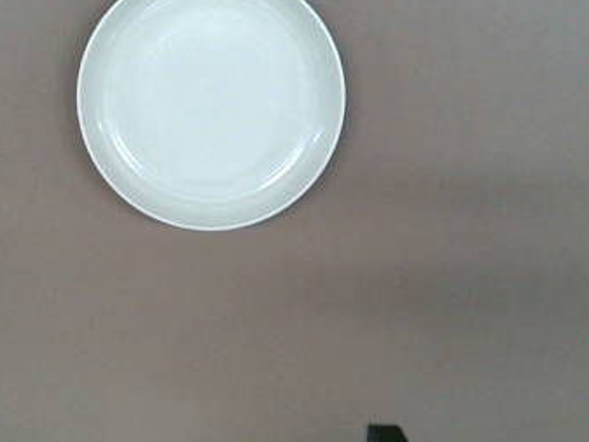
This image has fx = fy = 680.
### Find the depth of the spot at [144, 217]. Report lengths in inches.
~21.1 in

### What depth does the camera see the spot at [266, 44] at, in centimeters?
~50.3 cm

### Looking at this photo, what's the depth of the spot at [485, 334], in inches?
~23.8 in

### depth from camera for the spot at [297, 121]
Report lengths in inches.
~20.6 in

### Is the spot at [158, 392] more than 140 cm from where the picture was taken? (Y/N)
N

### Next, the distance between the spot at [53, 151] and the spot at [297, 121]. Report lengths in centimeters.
~19.3 cm

